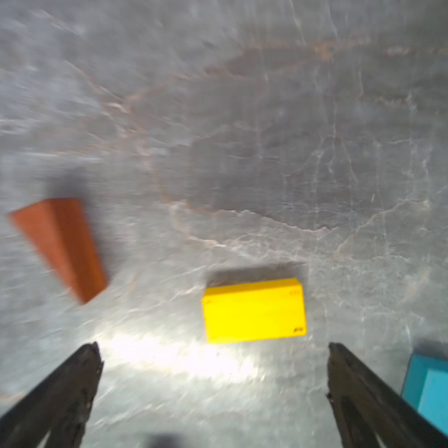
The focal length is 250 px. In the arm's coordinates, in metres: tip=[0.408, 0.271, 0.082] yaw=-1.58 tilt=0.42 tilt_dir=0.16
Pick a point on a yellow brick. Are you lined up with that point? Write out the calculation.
Yellow brick: pixel (254, 309)
Going straight down, the gripper lands at: (215, 305)
Gap right in the image ≈ 0.023 m
Gap up in the image ≈ -0.002 m
Image right, in the arm's axes = (cos(yaw), sin(yaw)) = (cos(-1.58), sin(-1.58)) = (-0.009, -1.000)
Image up, in the arm's axes = (-sin(yaw), cos(yaw)) = (1.000, -0.009)
Move = gap right × image right + gap up × image up = 0.023 × (-0.009, -1.000) + (-0.002) × (1.000, -0.009) = (-0.002, -0.023) m
New position = tip + move = (0.408, 0.271) + (-0.002, -0.023) = (0.406, 0.248) m
Distance to move = √((-0.002)² + (-0.023)²) = 0.023 m
Lined up (within 0.02 m)? 0.023 ≥ 0.02, so no
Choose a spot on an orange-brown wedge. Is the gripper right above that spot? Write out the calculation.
Orange-brown wedge: pixel (62, 245)
Going straight down, the gripper lands at: (215, 305)
Gap right in the image ≈ -0.085 m
Gap up in the image ≈ 0.034 m
Image right, in the arm's axes = (cos(yaw), sin(yaw)) = (cos(-1.58), sin(-1.58)) = (-0.009, -1.000)
Image up, in the arm's axes = (-sin(yaw), cos(yaw)) = (1.000, -0.009)
Move = gap right × image right + gap up × image up = -0.085 × (-0.009, -1.000) + 0.034 × (1.000, -0.009) = (0.035, 0.085) m
New position = tip + move = (0.408, 0.271) + (0.035, 0.085) = (0.443, 0.356) m
Distance to move = √(0.035² + 0.085²) = 0.092 m
Lined up (within 0.02 m)? 0.092 ≥ 0.02, so no
